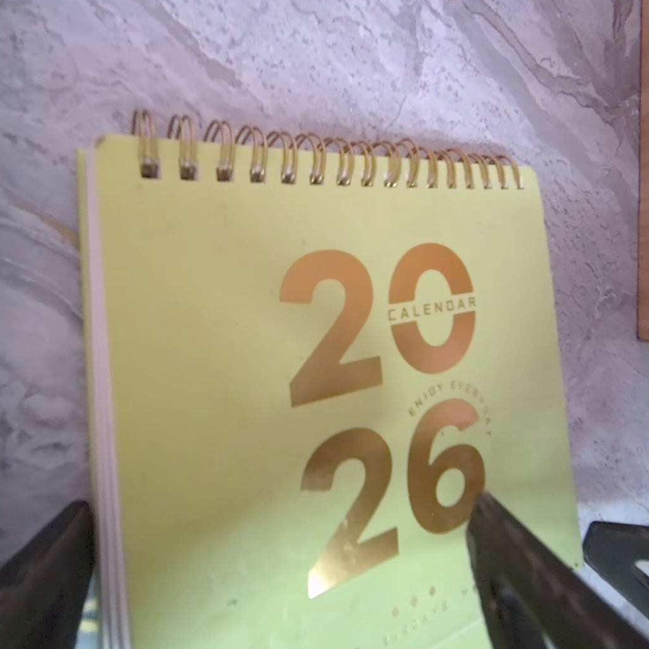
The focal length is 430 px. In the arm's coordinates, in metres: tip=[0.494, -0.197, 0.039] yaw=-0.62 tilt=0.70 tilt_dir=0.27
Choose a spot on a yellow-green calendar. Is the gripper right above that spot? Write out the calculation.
Yellow-green calendar: pixel (324, 373)
Spot straight below the gripper: (270, 503)
Gap right in the picture ~ 0.015 m
Gap up in the picture ~ 0.028 m
Picture right, in the arm's axes = (cos(yaw), sin(yaw)) = (cos(-0.62), sin(-0.62)) = (0.814, -0.581)
Picture up, in the arm's axes = (-sin(yaw), cos(yaw)) = (0.581, 0.814)
Move = gap right * picture right + gap up * picture up = 0.015 * (0.814, -0.581) + 0.028 * (0.581, 0.814) = (0.028, 0.014) m
New position = tip + move = (0.494, -0.197) + (0.028, 0.014) = (0.522, -0.183) m
Distance to move = sqrt(0.028**2 + 0.014**2) = 0.031 m
Lined up (within 0.02 m)? 0.031 >= 0.02, so no
